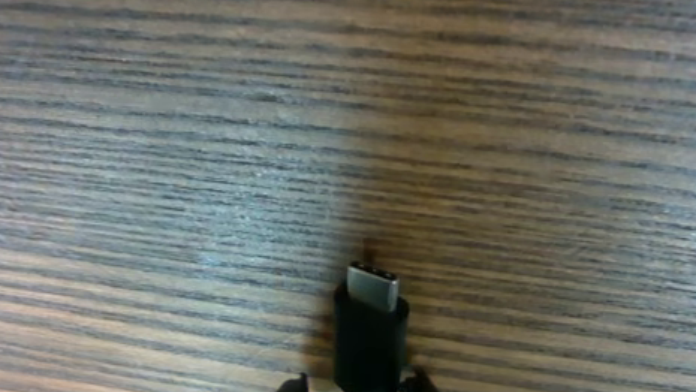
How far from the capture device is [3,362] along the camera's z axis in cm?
11.7

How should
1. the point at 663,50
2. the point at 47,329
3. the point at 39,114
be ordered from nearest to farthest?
the point at 663,50
the point at 39,114
the point at 47,329

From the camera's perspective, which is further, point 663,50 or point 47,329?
point 47,329

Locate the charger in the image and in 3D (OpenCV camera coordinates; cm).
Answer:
(368, 337), at (0.4, 2.5, 8.3)

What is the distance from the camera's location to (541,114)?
62 millimetres

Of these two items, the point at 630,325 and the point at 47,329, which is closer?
the point at 630,325

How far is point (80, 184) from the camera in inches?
3.22

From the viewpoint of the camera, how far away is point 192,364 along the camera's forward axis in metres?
0.10

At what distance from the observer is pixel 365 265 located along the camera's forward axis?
0.263 feet

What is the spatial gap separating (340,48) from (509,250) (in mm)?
39

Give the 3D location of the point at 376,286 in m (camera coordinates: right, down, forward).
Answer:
(0.005, 0.015, 0.078)

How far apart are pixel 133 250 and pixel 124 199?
1.1 cm

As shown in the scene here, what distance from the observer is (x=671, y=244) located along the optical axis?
2.69 inches

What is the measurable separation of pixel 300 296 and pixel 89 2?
0.06 metres

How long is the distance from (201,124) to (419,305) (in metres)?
0.05

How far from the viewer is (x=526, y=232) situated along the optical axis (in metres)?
0.07

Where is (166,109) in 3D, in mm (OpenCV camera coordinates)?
(-26, -12, 71)

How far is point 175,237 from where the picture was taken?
84 mm
